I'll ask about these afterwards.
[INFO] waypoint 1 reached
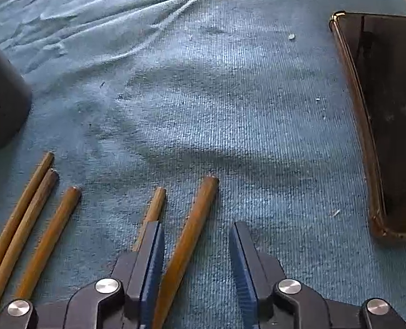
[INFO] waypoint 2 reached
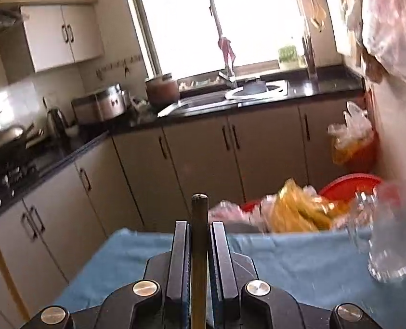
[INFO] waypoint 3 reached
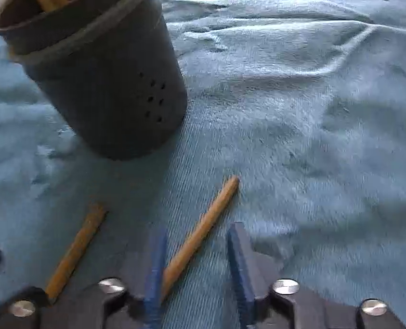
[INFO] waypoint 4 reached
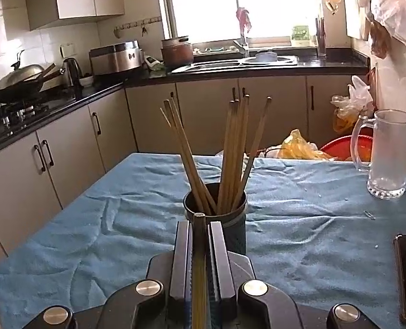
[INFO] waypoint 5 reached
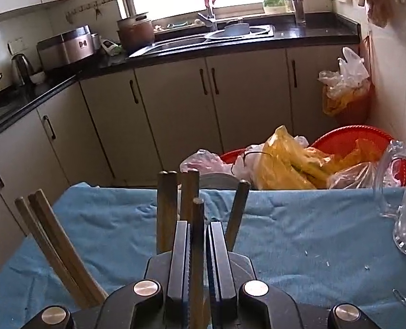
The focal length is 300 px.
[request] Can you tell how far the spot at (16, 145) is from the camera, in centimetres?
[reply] The depth is 107.6 cm.
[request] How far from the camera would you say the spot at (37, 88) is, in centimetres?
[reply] 137.9 cm, roughly.
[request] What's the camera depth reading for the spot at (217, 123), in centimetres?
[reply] 146.0 cm from the camera.
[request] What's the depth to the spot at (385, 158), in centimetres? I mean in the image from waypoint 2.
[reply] It's 101.6 cm away.
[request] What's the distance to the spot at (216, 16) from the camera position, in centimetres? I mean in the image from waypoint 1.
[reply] It's about 20.7 cm away.
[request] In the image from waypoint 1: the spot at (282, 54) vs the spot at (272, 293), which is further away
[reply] The spot at (282, 54).
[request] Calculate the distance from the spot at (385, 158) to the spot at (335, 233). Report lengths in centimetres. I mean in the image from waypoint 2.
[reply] Approximately 67.6 cm.
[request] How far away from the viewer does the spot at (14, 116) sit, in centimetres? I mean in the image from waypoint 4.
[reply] Roughly 118.5 cm from the viewpoint.
